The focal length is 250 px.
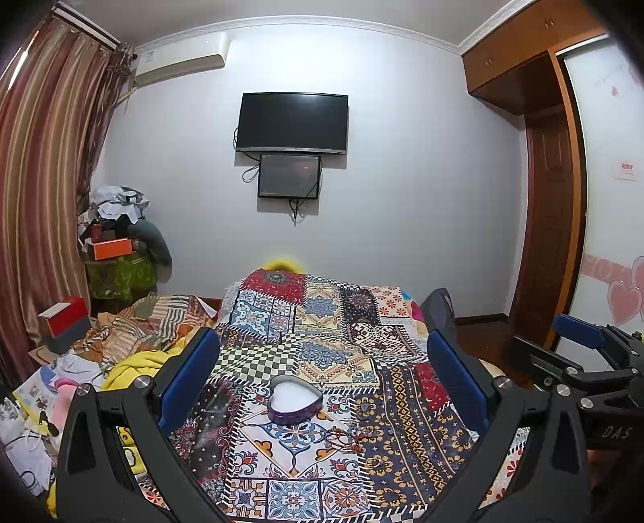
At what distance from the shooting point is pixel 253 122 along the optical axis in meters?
1.413

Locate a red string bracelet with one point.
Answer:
(347,437)

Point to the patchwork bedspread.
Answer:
(322, 322)

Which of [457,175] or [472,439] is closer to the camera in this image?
[472,439]

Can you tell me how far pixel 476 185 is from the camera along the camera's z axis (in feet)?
5.443

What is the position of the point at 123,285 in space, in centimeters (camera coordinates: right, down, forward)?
(-126.1, 16.6, 118.2)

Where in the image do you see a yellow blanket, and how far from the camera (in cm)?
(137, 362), 43.6 cm

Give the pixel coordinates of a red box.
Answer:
[65,318]

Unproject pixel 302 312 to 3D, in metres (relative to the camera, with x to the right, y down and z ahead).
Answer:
(-0.076, 0.190, 0.869)

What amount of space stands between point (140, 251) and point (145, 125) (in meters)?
1.040

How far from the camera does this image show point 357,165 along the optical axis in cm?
158.6

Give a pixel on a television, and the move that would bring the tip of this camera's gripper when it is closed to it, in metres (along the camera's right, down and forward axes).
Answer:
[292,123], offset (-0.201, -0.921, 1.303)

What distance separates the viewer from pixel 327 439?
313mm

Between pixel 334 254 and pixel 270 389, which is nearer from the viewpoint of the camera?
pixel 270 389

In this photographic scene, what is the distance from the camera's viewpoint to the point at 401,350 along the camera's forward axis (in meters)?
0.707

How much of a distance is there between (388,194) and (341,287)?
0.897 meters

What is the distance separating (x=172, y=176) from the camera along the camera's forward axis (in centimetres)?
150.4

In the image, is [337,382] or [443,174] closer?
[337,382]

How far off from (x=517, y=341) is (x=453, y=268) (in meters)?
1.946

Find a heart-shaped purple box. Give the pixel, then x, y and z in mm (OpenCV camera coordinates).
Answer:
(295, 403), at (-48, 250, 375)

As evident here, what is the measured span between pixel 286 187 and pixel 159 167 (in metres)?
1.026

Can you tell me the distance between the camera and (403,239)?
1717mm

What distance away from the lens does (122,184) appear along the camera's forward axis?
57.50 inches
